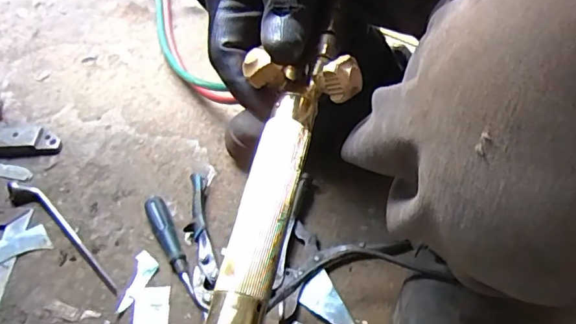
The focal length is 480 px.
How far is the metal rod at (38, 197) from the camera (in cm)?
62.2
